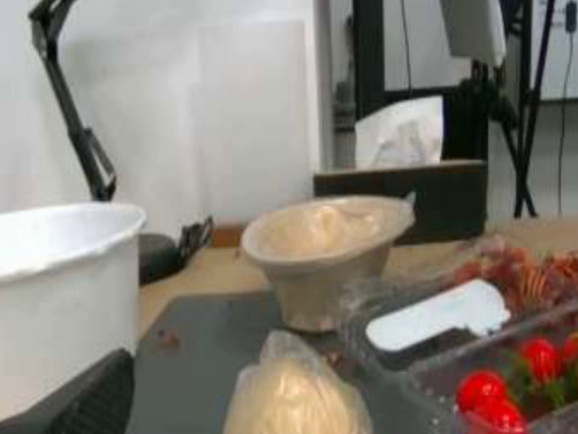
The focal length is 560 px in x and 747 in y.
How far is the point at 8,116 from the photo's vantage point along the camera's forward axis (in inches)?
35.02

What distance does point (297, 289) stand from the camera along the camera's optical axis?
471 millimetres

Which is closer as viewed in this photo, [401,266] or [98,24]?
[401,266]

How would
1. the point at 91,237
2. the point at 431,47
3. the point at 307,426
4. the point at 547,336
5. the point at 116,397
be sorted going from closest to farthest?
the point at 116,397
the point at 307,426
the point at 547,336
the point at 91,237
the point at 431,47

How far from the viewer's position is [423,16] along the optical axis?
2.637 meters

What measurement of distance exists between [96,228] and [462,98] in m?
2.023

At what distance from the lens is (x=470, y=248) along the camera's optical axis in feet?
1.617

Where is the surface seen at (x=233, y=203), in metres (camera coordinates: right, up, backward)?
(-0.081, 0.013, -0.827)

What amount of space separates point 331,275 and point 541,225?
0.473 meters

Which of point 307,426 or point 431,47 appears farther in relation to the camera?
point 431,47

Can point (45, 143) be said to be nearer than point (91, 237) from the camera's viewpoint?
No

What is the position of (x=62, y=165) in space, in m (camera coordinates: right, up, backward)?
(-0.348, 0.058, -0.891)

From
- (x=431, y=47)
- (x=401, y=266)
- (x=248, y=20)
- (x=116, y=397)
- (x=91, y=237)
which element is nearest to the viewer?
(x=116, y=397)

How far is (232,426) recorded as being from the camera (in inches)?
11.55

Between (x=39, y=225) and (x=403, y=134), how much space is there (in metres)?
0.466

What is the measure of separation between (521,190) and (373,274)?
191.2 cm

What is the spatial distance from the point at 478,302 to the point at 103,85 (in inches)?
24.91

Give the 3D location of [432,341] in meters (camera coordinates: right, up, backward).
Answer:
(0.109, -0.071, -0.419)

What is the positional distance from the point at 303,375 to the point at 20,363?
217mm

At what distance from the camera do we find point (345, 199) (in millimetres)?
633

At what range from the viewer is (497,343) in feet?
1.258

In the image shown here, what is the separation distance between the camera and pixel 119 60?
86.2 cm

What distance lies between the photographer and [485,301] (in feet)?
1.488
